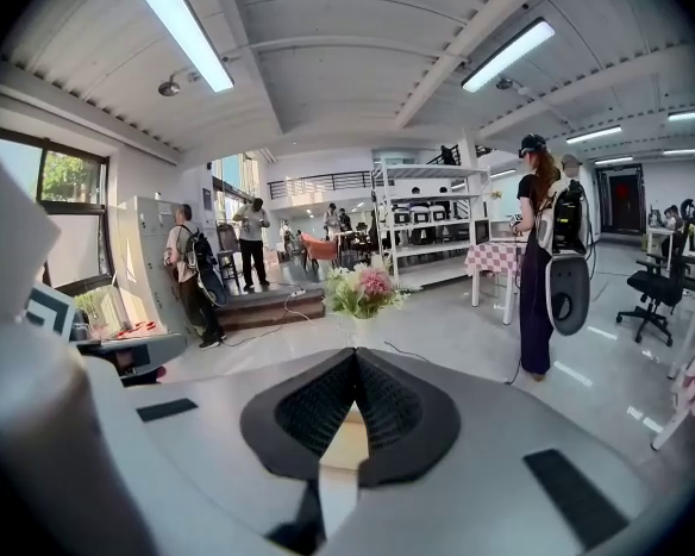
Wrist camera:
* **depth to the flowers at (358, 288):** 0.3 m.
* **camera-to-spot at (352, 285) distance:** 0.4 m.
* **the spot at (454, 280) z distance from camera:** 2.7 m.
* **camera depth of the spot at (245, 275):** 3.2 m.
